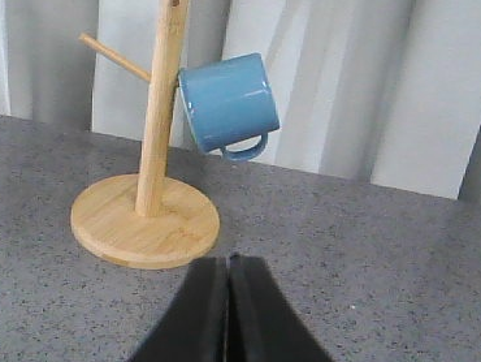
Ranking the objects by how close they appear to the image's bottom edge, closest first, does the cup at pixel 228,98 rank above the wooden mug tree at pixel 144,219?

no

If the right half of the photo were blacked out, could you still see the wooden mug tree at pixel 144,219?

yes

Pushing the wooden mug tree at pixel 144,219 over toward the cup at pixel 228,98: left or right, camera view?

right

